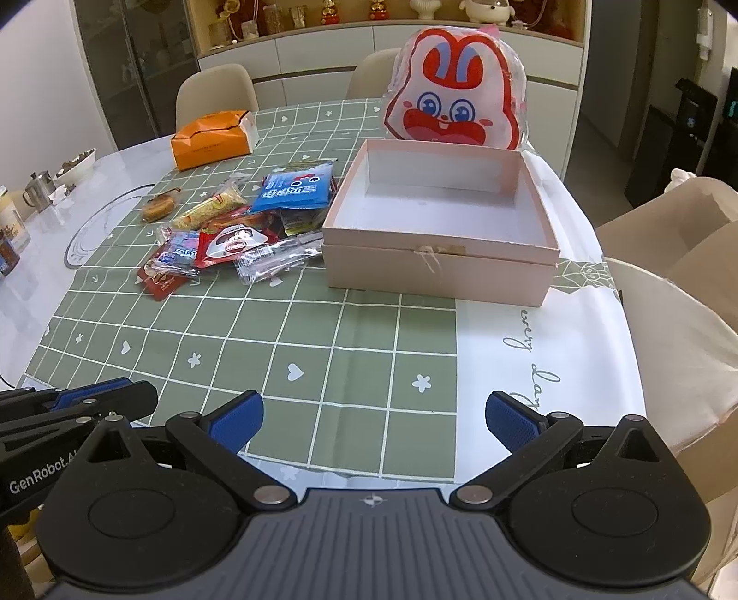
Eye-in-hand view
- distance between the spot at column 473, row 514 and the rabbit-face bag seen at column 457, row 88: 0.488m
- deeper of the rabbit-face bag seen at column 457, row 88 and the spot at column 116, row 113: the spot at column 116, row 113
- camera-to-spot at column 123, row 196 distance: 0.557m
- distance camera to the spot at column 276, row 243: 0.355m
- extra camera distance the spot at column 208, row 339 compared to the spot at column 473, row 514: 0.247m
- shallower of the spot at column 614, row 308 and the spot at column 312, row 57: the spot at column 614, row 308
